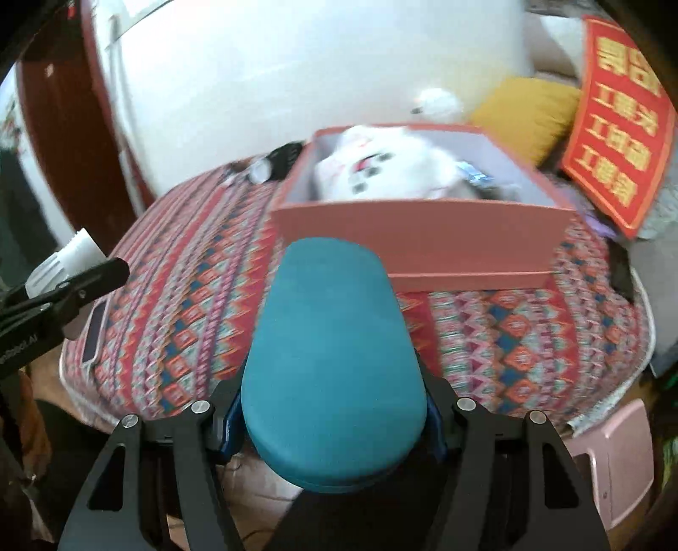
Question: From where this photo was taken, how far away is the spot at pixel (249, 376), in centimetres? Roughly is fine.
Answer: 8

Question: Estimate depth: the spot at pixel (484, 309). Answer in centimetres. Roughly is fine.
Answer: 29

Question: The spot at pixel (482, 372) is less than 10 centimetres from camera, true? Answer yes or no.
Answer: No.

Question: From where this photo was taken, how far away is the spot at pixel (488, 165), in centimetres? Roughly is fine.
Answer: 41

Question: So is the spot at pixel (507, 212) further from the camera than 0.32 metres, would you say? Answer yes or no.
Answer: No.

